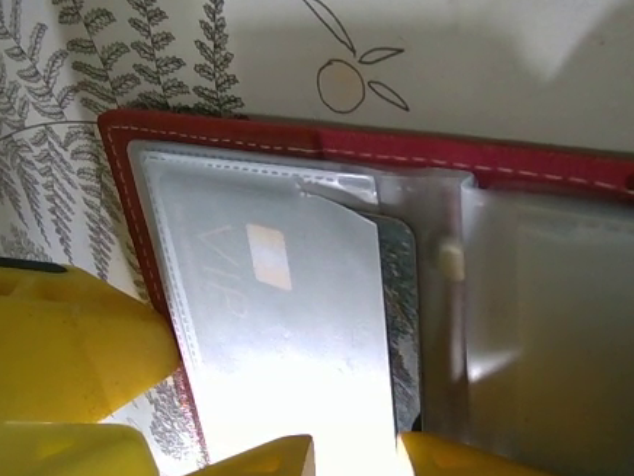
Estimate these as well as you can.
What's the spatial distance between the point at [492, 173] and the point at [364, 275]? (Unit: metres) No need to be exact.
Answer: 0.03 m
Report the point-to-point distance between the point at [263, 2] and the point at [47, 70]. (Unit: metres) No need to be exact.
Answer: 0.08 m
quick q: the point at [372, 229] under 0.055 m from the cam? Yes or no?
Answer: no
